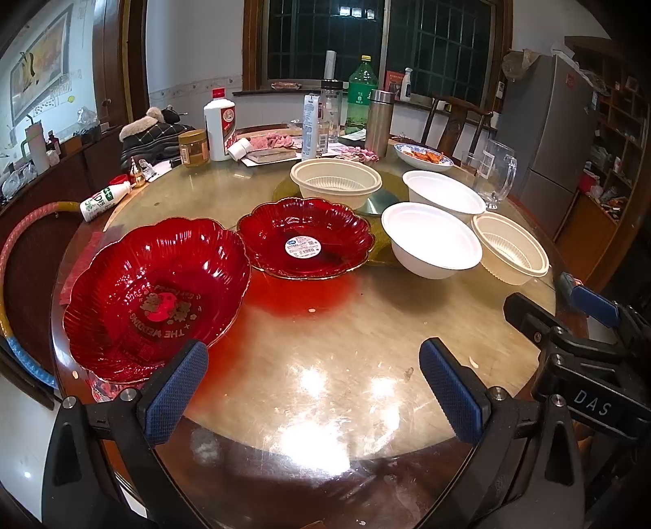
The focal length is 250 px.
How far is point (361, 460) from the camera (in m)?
0.165
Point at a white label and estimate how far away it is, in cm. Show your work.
Location: (301, 247)
Endpoints: (285, 247), (321, 247)
Size in the image = 321 - 285 = 36 px
Physical size ~ 4.4 cm
Depth = focal length * physical size / size in the image = 250 * 4.4 / 36 = 30.6 cm
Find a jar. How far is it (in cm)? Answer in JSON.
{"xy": [193, 142], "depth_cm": 48.7}
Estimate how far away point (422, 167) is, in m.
0.582
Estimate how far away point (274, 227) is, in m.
0.328
